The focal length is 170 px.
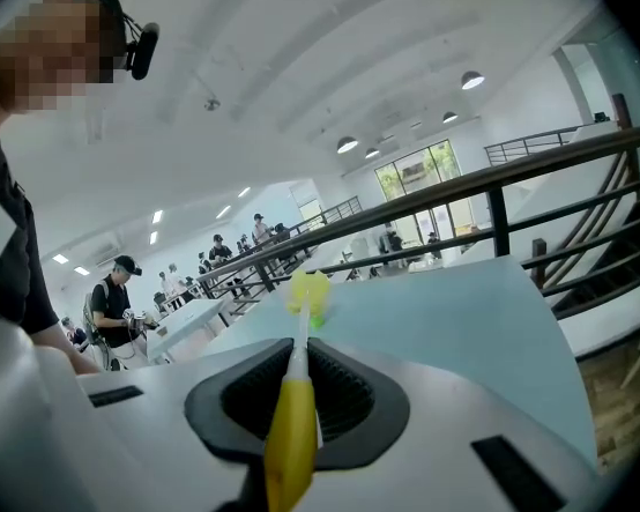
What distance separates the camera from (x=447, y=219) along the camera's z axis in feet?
18.71

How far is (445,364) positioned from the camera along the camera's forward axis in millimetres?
285

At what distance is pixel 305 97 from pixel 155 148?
10.349 ft

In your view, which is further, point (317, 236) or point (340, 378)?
point (317, 236)

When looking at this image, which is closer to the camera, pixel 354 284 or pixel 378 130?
pixel 354 284

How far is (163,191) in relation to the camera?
7.292 ft

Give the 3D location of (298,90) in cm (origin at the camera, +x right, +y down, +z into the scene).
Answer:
(-33.7, -334.0, 270.2)

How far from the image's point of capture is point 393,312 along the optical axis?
0.50m

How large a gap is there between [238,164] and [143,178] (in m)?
1.97

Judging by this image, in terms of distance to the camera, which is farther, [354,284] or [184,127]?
[184,127]

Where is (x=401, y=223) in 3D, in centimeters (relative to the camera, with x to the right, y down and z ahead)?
(331.5, -129.2, 678.2)

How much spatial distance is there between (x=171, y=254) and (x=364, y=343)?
6770mm

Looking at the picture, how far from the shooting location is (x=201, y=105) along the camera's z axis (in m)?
1.90

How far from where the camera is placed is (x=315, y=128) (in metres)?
4.23

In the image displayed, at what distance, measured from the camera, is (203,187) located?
2.85 m

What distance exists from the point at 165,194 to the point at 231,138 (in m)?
1.85

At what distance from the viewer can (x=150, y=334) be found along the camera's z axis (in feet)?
4.22
